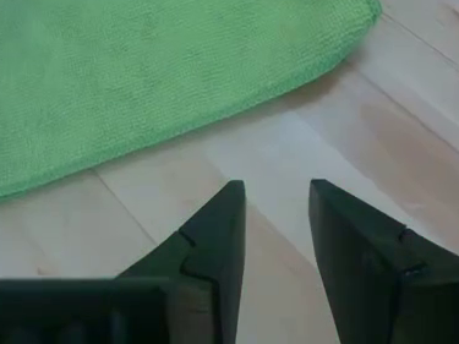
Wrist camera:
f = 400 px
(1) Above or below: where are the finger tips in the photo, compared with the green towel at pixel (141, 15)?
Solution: In the photo, the finger tips are below the green towel at pixel (141, 15).
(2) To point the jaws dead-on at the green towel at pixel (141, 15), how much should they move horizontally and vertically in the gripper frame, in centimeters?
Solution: The gripper should go 6.4 centimeters to the left and 3.6 centimeters up.
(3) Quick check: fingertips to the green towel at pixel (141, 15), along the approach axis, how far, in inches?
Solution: 5.0 inches more.
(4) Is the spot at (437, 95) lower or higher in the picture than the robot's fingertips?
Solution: In the picture, the spot at (437, 95) appears higher than the robot's fingertips.
